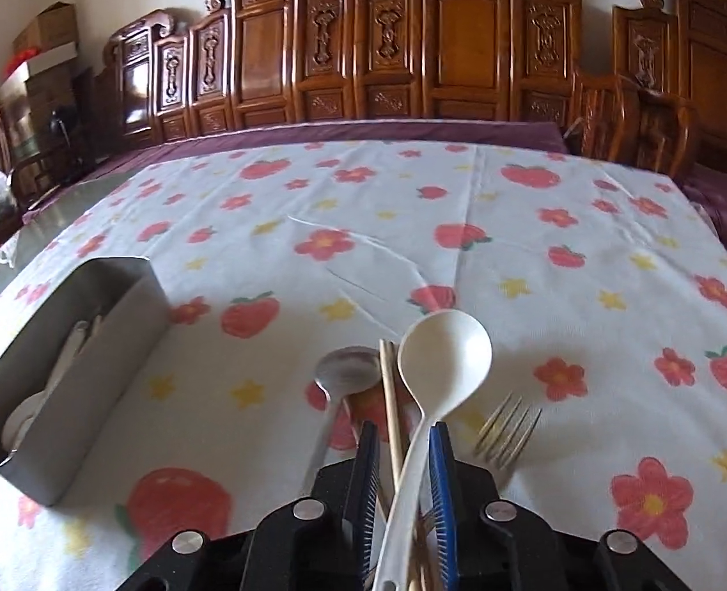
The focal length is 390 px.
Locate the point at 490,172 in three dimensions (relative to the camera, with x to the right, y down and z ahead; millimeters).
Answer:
(160, -163, 475)

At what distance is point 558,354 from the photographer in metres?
0.23

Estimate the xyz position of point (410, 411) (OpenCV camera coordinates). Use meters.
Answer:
(0.026, 0.065, 0.215)

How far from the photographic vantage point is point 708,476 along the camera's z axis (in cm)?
14.4

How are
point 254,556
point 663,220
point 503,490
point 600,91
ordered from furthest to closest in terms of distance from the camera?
point 600,91 > point 663,220 > point 503,490 > point 254,556

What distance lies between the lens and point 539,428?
194 mm

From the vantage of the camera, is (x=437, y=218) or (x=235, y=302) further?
(x=437, y=218)

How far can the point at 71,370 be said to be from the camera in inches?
8.02

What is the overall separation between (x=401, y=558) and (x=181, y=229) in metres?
0.44

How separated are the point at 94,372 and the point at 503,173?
0.49 meters

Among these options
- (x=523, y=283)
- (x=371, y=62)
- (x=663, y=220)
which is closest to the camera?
(x=523, y=283)

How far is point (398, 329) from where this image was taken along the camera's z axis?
270 mm

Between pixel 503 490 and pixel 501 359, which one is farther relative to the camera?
pixel 501 359

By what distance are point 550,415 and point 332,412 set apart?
0.13m

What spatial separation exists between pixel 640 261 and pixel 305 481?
0.34 metres

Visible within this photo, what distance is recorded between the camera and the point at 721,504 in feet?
0.42

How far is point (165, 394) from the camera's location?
0.25m

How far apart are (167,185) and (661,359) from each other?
2.359 ft

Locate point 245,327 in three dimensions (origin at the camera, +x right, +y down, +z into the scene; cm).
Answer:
(-9.1, 2.3, 29.2)

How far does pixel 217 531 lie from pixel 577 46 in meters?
1.33

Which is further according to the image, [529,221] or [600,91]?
[600,91]

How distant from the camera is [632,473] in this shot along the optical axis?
16.1 cm

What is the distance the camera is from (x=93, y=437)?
218 mm
